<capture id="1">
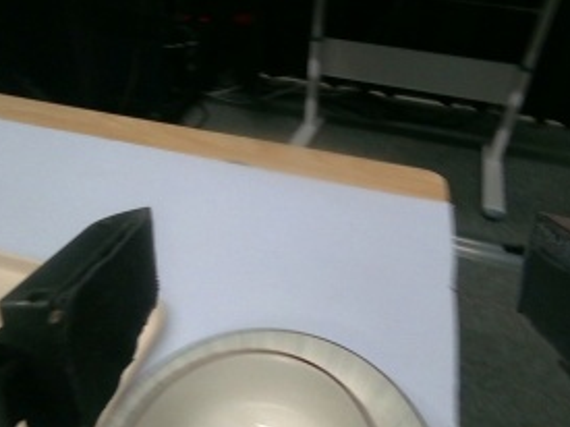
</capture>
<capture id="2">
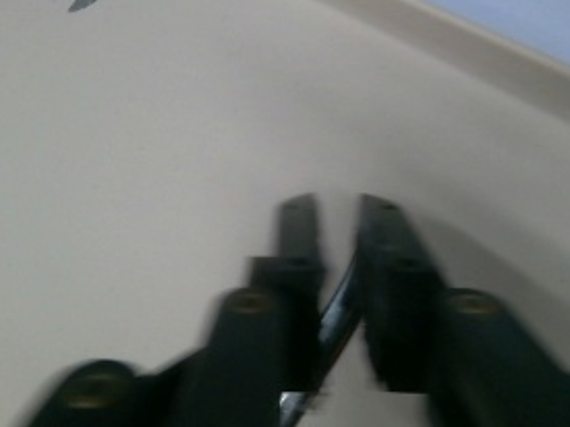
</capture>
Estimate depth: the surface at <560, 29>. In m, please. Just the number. 0.13
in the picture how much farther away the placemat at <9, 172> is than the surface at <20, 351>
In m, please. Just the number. 0.02
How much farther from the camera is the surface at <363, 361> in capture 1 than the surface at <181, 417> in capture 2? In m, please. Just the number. 0.22
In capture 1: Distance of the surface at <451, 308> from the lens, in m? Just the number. 0.36
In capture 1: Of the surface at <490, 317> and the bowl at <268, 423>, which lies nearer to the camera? bowl at <268, 423>
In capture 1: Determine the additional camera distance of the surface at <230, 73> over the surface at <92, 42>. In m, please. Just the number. 0.74
